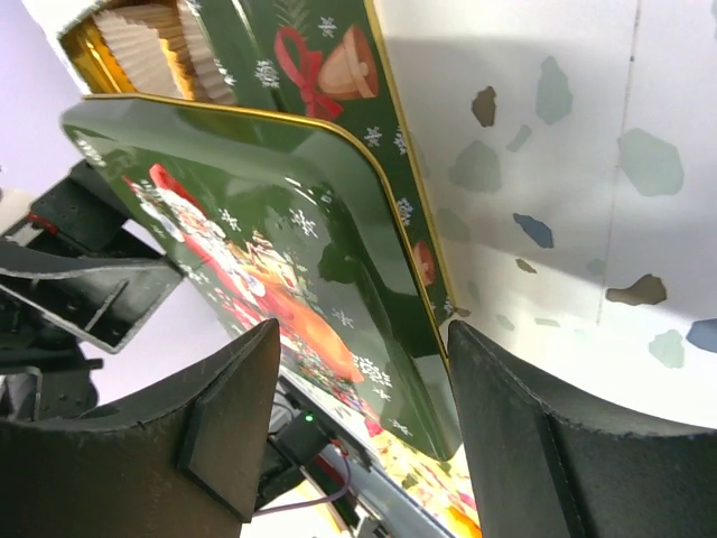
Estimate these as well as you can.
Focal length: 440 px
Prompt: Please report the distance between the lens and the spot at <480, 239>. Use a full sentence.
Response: Seen from the camera, the spot at <480, 239> lies at a depth of 6.5 inches.

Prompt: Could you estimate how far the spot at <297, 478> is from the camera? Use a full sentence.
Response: Judging by eye, the spot at <297, 478> is 24.0 inches from the camera.

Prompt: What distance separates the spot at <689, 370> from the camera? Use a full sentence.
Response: The spot at <689, 370> has a depth from the camera of 5.3 inches.

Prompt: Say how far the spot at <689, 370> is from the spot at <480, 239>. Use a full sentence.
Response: The actual distance between the spot at <689, 370> and the spot at <480, 239> is close to 3.1 inches.

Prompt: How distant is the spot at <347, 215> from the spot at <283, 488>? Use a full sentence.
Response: The distance from the spot at <283, 488> to the spot at <347, 215> is 22.9 inches.

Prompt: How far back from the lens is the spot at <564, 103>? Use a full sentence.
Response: From the lens, the spot at <564, 103> is about 4.4 inches away.

